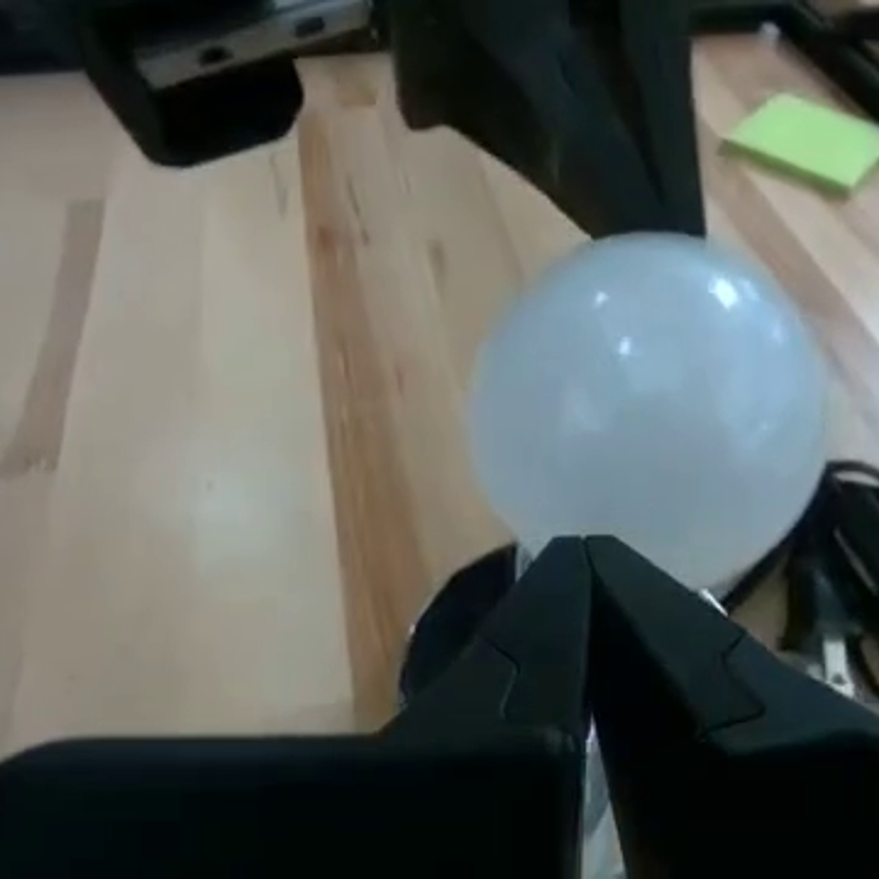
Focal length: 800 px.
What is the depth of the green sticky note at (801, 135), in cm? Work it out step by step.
Physical size ~ 7.3 cm
Edges: (751, 117), (874, 163)
Apparent size = sqrt((874 - 751)**2 + (163 - 117)**2) = 131 px
Depth = focal length * physical size / apparent size = 800 * 7.3 / 131 = 44.6 cm
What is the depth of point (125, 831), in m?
0.035
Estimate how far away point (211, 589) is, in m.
0.244
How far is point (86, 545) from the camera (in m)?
0.251
